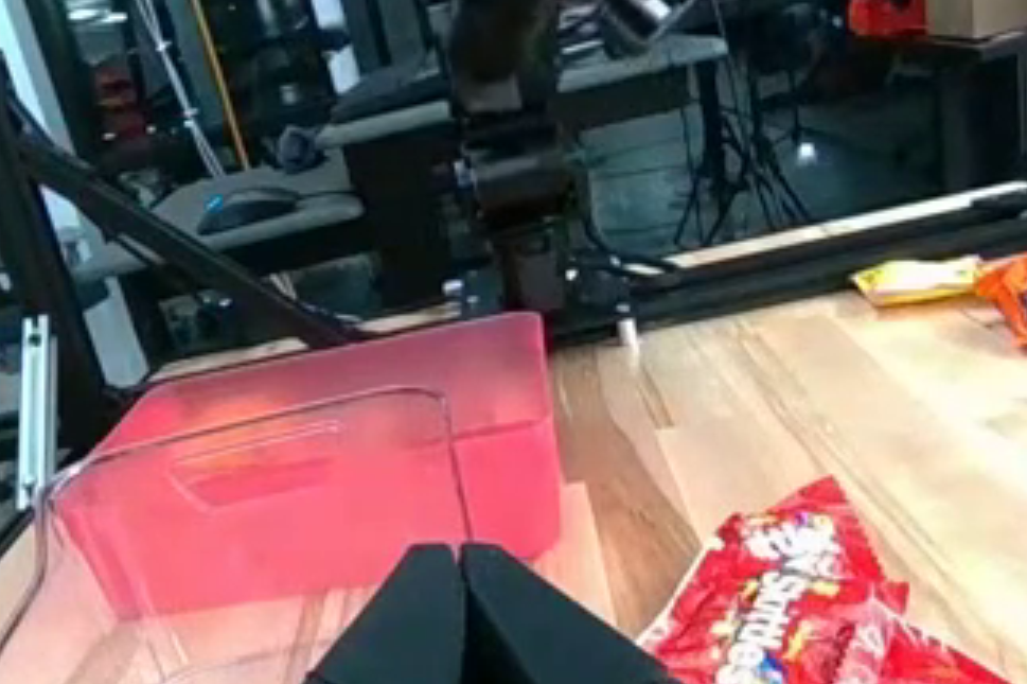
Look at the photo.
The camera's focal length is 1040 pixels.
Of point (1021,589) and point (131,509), point (131,509) is higher.
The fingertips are 19.1cm off the table.
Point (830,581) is 3.7cm above the table.
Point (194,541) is 5.4cm above the table.
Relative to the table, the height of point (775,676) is 3.2cm.
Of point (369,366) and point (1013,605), point (1013,605) is lower.
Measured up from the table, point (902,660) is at 3.1cm.
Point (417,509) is 4.6cm above the table.
